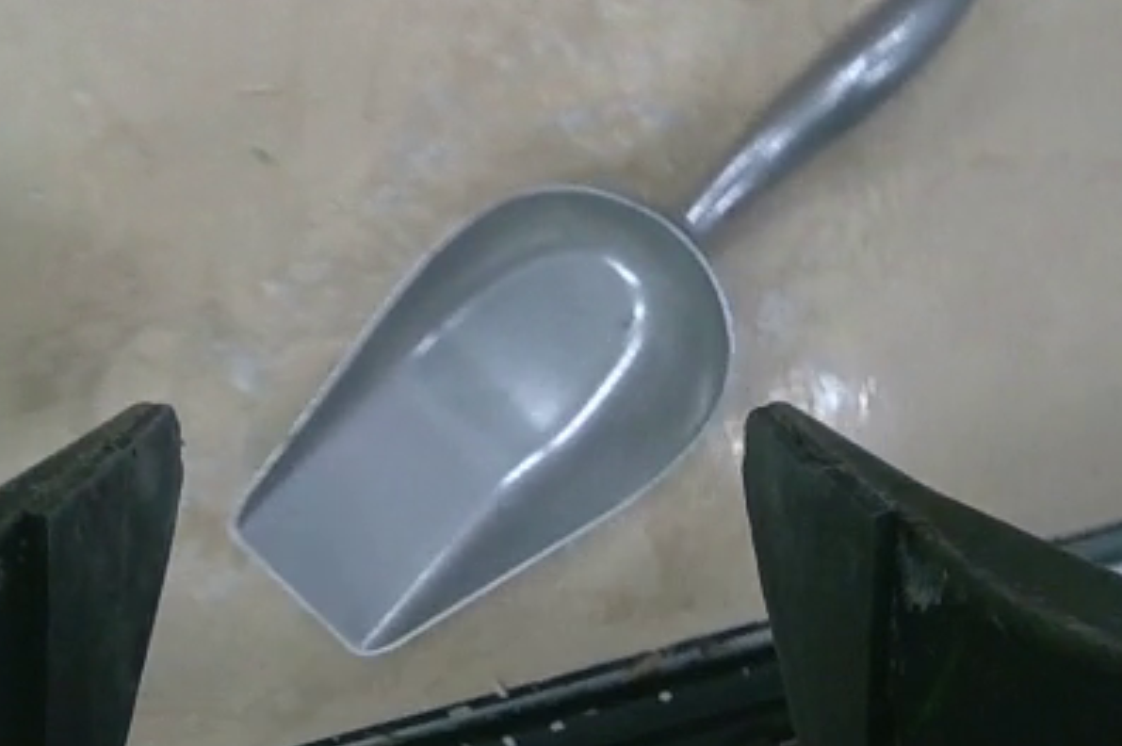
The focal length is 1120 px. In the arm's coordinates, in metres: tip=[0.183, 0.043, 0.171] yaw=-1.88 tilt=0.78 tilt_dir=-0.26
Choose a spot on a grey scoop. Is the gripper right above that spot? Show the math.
Grey scoop: at (538, 374)
Spot straight below the gripper: (495, 303)
Gap right in the image ≈ 0.012 m
Gap up in the image ≈ -0.020 m
Image right, in the arm's axes = (cos(yaw), sin(yaw)) = (cos(-1.88), sin(-1.88)) = (-0.304, -0.953)
Image up, in the arm's axes = (-sin(yaw), cos(yaw)) = (0.953, -0.304)
Move = gap right × image right + gap up × image up = 0.012 × (-0.304, -0.953) + (-0.020) × (0.953, -0.304) = (-0.023, -0.005) m
Goal = tip + move = (0.183, 0.043) + (-0.023, -0.005) = (0.160, 0.038) m
Length of the move = √((-0.023)² + (-0.005)²) = 0.024 m
Lined up (within 0.02 m)? 0.024 ≥ 0.02, so no
